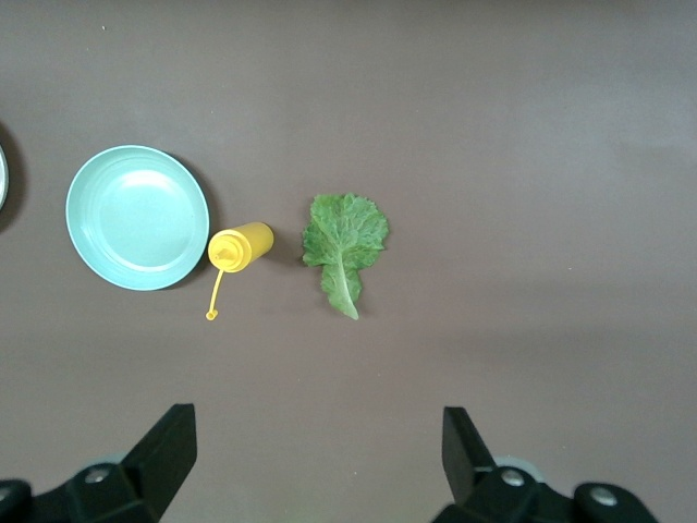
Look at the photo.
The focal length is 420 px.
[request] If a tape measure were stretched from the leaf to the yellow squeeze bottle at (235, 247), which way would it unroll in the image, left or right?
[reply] left
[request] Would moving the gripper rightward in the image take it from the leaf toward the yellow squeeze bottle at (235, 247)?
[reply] no
